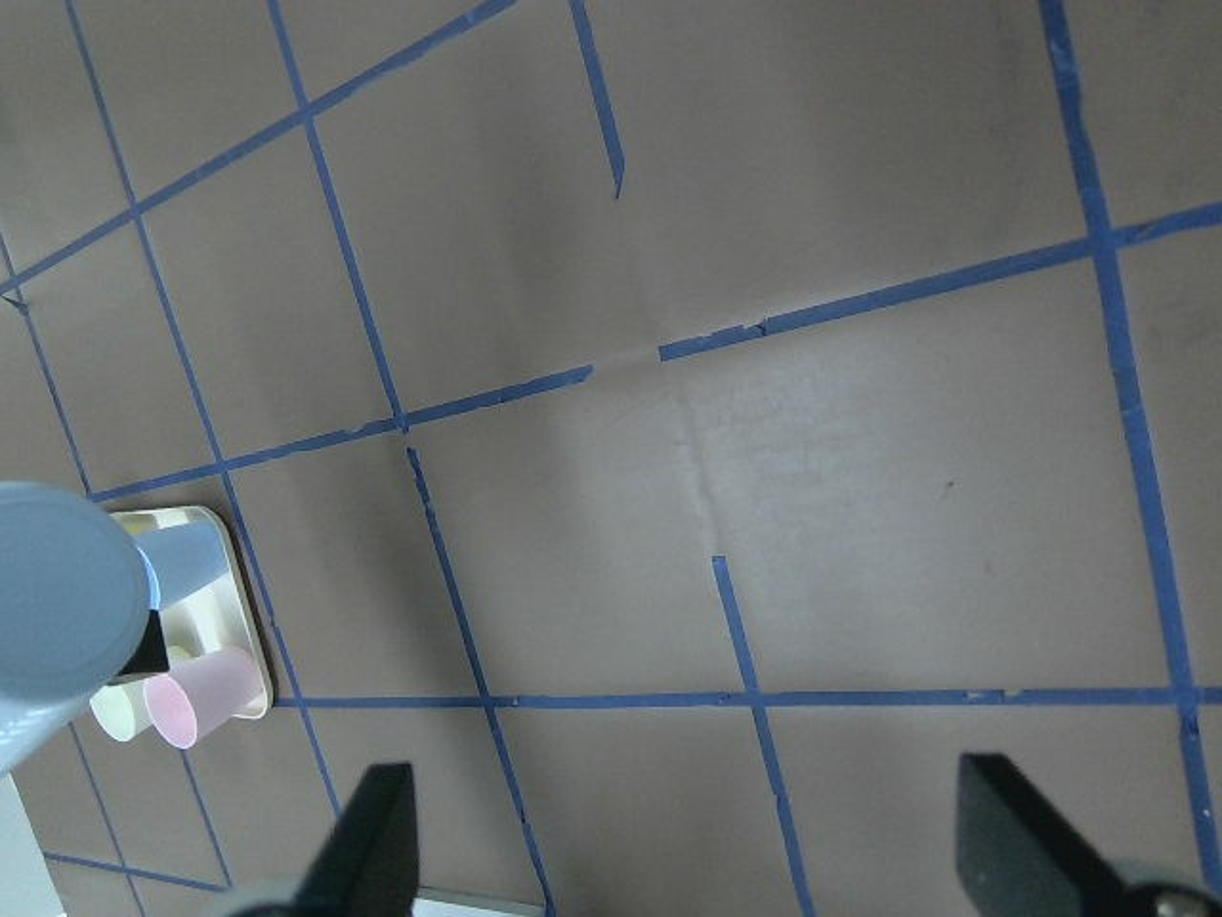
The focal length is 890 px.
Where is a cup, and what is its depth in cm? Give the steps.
Location: (201, 692)
Endpoints: (189, 660), (218, 724)
Size in pixels = sqrt((218 - 189)**2 + (724 - 660)**2) = 70 px
True size ~ 6.6 cm
Distance from the camera = focal length * true size / size in pixels = 890 * 6.6 / 70 = 83.9 cm
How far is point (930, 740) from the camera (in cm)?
53.8
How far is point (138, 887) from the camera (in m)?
1.134
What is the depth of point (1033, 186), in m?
0.437
